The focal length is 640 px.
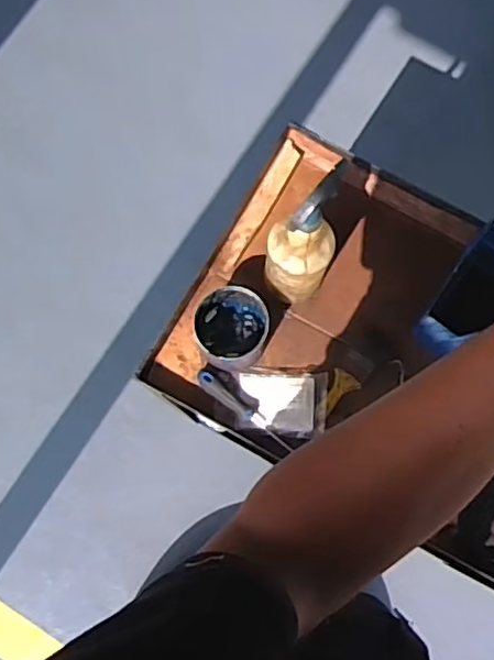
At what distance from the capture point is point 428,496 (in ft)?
1.109

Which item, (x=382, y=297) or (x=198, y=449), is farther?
(x=198, y=449)

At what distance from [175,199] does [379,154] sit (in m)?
0.661

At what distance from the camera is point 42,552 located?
157.9 centimetres

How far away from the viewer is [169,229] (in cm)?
213.0

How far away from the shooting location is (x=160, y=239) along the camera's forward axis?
212.2 centimetres

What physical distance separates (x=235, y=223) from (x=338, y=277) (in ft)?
0.570

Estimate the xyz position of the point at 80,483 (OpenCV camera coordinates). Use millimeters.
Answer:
(-423, 391, 1618)

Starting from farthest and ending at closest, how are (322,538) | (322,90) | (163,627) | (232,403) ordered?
(322,90), (232,403), (322,538), (163,627)

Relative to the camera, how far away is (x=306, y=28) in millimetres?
2178

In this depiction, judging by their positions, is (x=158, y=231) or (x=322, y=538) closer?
(x=322, y=538)

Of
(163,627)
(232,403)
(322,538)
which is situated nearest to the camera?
(163,627)

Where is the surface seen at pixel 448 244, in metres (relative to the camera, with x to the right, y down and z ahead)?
(0.304, -0.129, 0.978)

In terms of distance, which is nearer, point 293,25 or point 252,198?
point 252,198

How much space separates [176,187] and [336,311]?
51.21 inches

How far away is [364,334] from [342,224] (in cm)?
17.0

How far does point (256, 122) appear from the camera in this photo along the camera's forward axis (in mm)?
2190

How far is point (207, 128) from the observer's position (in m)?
2.179

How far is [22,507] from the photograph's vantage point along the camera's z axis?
62.16 inches

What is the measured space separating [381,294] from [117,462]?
36.75 inches

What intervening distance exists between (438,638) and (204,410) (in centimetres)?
102.9

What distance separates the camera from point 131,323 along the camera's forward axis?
172.0cm

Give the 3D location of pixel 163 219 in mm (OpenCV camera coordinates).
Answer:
(-275, -363, 2116)
